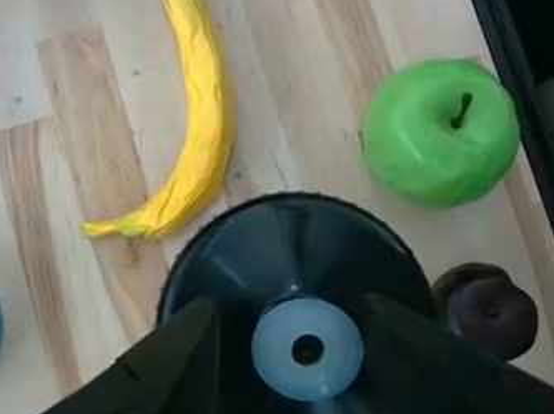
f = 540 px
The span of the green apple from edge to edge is 7.5cm.
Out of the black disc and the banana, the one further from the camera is the banana.
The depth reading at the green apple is 26.5cm.
